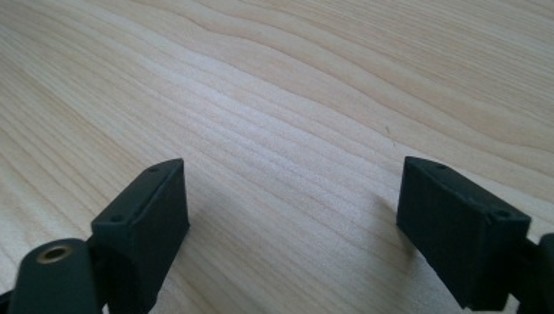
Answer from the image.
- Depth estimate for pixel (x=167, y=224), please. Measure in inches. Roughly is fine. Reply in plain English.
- Pixel (x=167, y=224) has a depth from the camera of 3 inches.
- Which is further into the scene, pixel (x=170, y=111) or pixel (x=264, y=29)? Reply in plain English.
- Checking pixel (x=170, y=111) against pixel (x=264, y=29), the farther from the camera turns out to be pixel (x=264, y=29).
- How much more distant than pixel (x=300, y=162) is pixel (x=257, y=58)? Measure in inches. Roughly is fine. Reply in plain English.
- Compared with pixel (x=300, y=162), pixel (x=257, y=58) is farther from the lens by 1 inch.
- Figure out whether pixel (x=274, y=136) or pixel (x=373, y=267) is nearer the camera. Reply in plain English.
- In this photo, of pixel (x=373, y=267) and pixel (x=274, y=136), the one closer to the camera is pixel (x=373, y=267).
